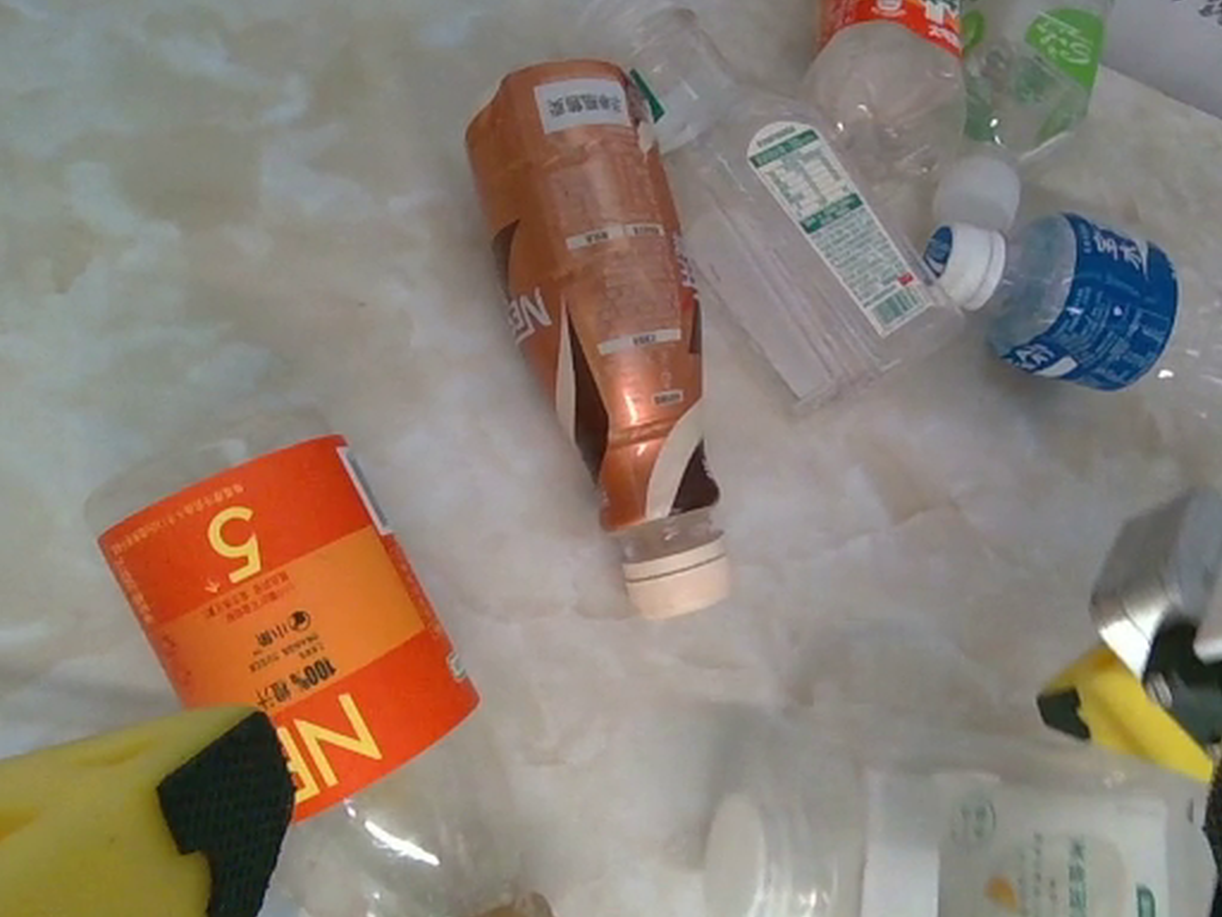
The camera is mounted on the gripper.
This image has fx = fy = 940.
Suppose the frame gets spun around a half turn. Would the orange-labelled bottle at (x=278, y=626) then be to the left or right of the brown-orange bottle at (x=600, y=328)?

right

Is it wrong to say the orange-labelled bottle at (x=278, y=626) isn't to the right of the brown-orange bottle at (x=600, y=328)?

no

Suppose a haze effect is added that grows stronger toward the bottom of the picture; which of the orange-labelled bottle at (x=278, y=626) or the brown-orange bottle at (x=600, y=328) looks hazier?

the orange-labelled bottle

